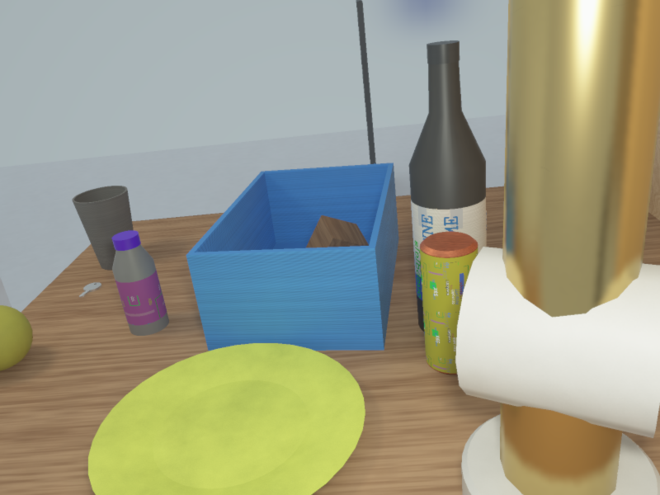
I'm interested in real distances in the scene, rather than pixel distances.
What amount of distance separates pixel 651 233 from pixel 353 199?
420 millimetres

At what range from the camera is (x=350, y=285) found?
1.963 ft

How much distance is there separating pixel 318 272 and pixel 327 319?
0.06 metres

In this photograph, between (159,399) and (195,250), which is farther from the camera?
(195,250)

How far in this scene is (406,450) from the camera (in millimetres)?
488

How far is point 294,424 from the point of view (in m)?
0.53

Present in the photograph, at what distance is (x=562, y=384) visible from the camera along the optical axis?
32.5 cm

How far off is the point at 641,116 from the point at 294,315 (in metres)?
0.41

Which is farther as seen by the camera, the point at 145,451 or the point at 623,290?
the point at 145,451

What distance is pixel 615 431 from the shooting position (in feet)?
1.18

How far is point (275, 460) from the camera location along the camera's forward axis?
0.49 meters

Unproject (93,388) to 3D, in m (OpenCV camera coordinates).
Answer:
(-0.251, 0.150, 0.621)

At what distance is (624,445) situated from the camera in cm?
41.9

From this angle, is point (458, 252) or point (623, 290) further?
point (458, 252)

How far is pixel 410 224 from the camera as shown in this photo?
3.081ft

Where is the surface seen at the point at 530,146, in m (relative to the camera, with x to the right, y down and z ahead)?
(0.105, -0.053, 0.305)

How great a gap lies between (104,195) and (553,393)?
0.78 metres
